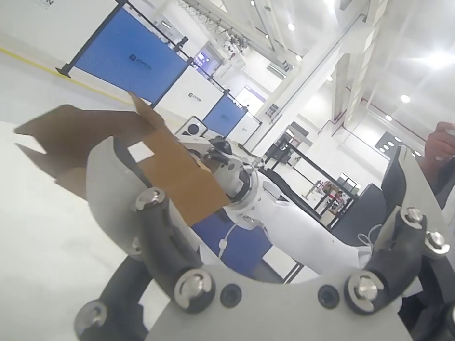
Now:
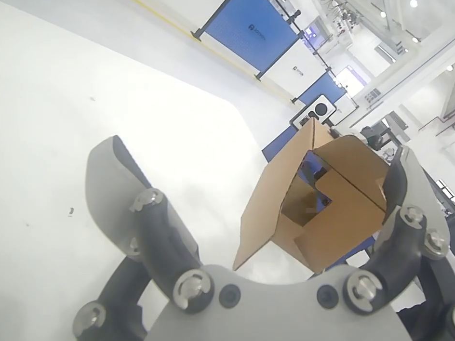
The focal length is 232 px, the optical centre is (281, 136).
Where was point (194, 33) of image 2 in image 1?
[60, 70]
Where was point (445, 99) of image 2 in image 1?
[332, 105]
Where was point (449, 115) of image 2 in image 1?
[338, 117]
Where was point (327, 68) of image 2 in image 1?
[225, 91]
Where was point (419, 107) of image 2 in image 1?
[314, 114]
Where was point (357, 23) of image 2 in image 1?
[245, 46]
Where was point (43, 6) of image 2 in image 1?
out of view
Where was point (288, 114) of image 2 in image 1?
hidden
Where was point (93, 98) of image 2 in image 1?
out of view
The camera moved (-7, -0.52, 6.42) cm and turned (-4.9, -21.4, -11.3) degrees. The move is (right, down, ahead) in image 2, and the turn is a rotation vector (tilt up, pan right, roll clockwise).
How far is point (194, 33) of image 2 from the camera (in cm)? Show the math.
In image 1: (60, 70)
Lens distortion: too large to triangulate
Depth ≈ 325.2 cm
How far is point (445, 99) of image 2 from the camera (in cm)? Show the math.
In image 1: (332, 105)
Lens distortion: too large to triangulate
Depth ≈ 668.6 cm
